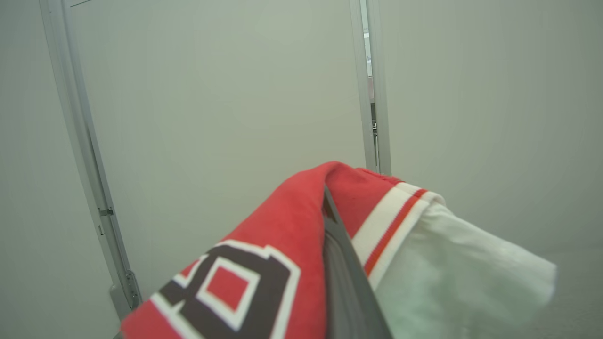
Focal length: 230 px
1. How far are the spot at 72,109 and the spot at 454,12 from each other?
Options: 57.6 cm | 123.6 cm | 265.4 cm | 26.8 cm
123.6 cm
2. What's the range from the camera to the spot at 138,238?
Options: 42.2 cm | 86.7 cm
86.7 cm
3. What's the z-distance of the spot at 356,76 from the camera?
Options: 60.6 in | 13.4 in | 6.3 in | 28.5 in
28.5 in
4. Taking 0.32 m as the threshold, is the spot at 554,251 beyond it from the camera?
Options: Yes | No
Yes
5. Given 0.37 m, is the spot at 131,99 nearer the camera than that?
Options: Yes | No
No
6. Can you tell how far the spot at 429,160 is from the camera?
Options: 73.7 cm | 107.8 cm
73.7 cm
